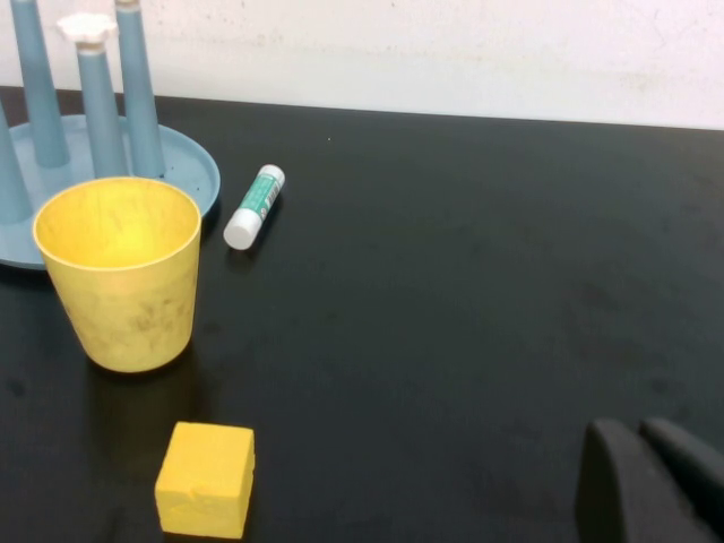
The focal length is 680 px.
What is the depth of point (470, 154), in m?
0.62
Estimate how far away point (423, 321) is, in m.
0.43
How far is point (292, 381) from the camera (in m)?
0.38
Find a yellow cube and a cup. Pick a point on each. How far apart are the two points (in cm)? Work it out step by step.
Yellow cube: pixel (207, 472), depth ~ 29.2 cm
Cup: pixel (117, 238), depth ~ 38.5 cm
Offset in the image plane ~ 12.7 cm
Depth offset = 38.5 - 29.2 = 9.3 cm
Total distance = sqrt(offset in the image plane**2 + depth offset**2) = sqrt(12.7**2 + 9.3**2) = 15.7 cm
